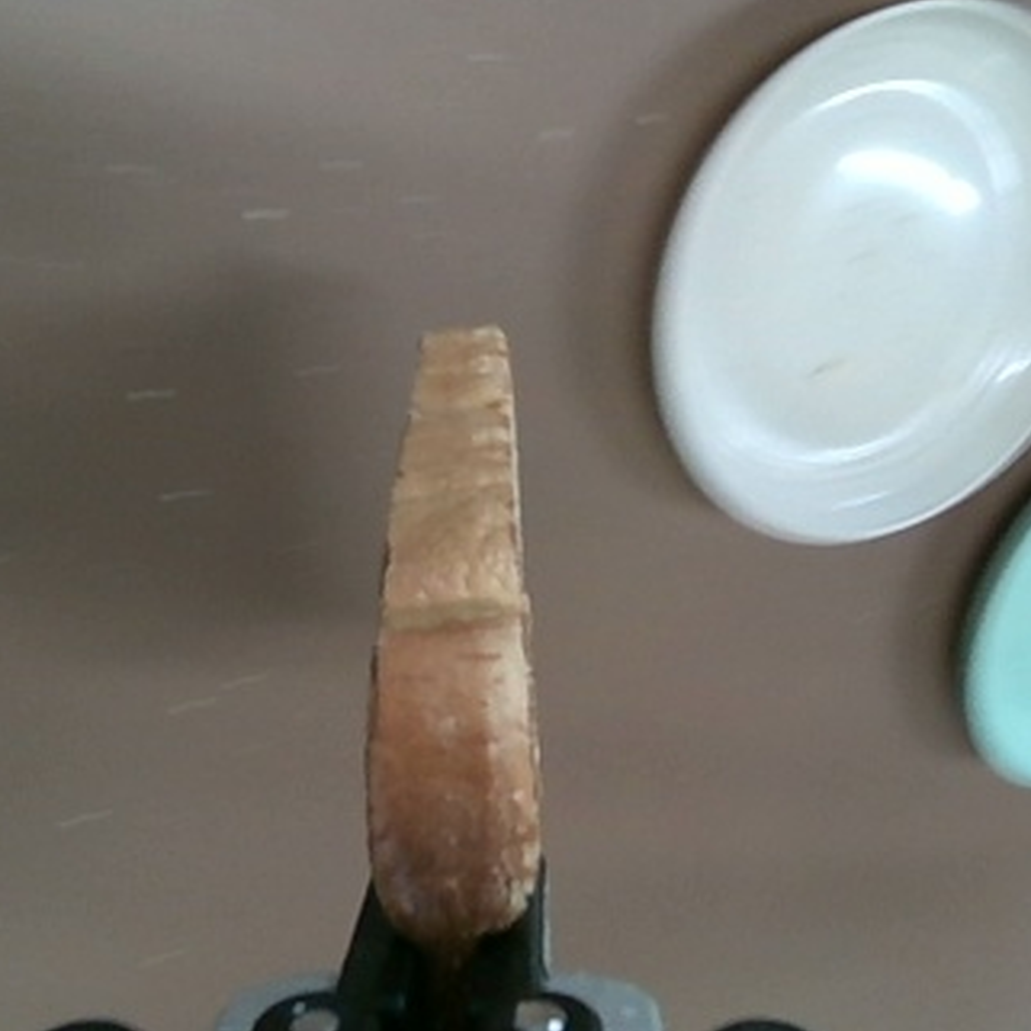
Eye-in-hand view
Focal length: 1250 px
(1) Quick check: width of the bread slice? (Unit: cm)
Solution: 1.7 cm
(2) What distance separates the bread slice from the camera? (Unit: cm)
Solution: About 13.0 cm.
